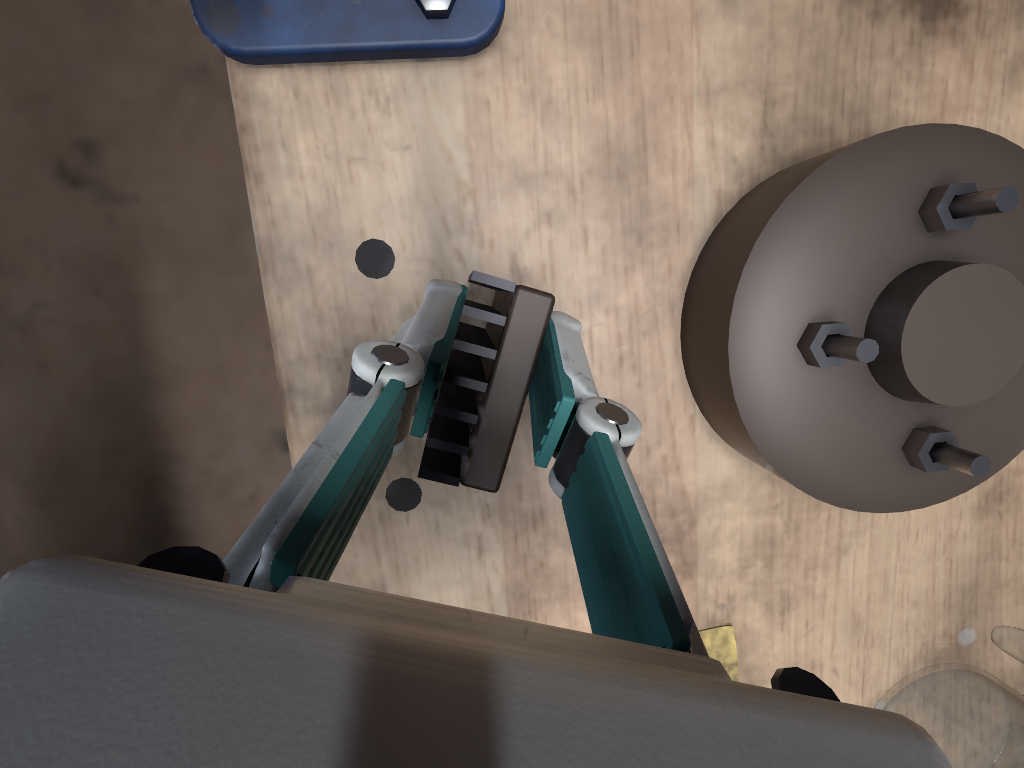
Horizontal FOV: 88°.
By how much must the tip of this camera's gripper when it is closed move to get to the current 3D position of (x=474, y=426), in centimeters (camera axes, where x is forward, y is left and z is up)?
(0.4, 0.7, -2.5)

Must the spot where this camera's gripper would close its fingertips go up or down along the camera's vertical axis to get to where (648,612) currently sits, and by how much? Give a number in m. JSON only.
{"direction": "down", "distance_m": 0.049}

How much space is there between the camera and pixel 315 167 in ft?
0.792

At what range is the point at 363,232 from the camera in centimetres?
24.9

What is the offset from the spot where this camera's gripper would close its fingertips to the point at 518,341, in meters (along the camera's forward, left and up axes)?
(-0.003, -0.007, 0.003)

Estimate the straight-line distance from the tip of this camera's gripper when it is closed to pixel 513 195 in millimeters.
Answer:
113

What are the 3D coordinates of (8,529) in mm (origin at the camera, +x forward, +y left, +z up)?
(1122, 1075, -311)

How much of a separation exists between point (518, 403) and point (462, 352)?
67 mm

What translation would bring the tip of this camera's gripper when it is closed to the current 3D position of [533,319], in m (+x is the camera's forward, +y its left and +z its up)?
(-0.004, -0.012, 0.010)

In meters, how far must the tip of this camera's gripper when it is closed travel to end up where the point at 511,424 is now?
0.025

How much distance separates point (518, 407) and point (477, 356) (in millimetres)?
66

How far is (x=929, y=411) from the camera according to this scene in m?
0.229

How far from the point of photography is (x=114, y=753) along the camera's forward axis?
3.6 centimetres

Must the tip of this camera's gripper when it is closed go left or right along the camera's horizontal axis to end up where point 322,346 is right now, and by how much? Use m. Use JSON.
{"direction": "left", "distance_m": 0.087}

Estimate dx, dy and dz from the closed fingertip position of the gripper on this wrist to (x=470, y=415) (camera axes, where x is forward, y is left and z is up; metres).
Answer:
(0.000, 0.008, -0.021)

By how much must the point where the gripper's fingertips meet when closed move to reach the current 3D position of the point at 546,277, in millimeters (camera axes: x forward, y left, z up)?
(88, -22, 42)

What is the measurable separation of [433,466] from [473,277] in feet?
0.214

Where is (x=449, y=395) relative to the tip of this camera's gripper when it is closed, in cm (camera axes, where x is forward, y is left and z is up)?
(1.9, 1.7, -1.5)

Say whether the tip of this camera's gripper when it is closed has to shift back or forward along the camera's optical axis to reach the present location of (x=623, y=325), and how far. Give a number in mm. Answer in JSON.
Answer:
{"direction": "forward", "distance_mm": 97}

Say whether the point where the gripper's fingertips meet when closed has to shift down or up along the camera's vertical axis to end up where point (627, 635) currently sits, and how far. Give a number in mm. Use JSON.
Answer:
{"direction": "down", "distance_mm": 55}
